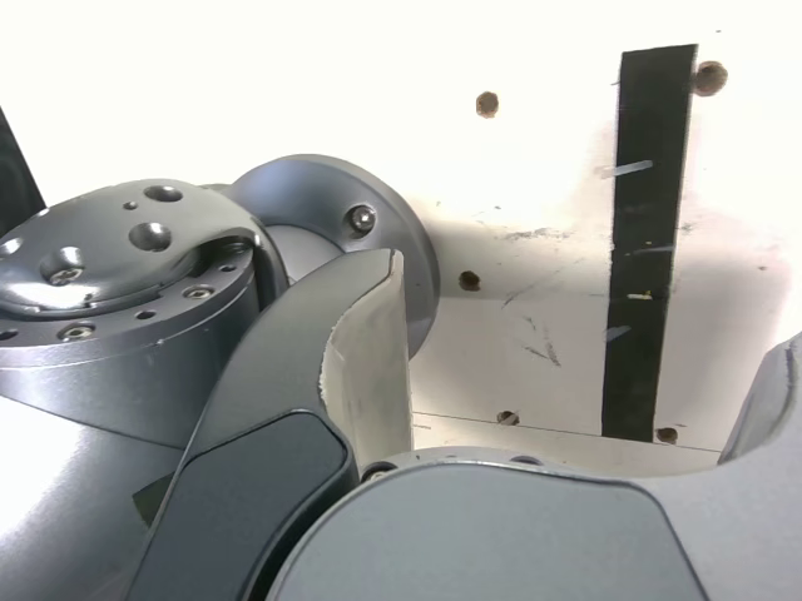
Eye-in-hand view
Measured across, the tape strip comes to 0.020 m.
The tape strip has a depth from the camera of 0.169 m.
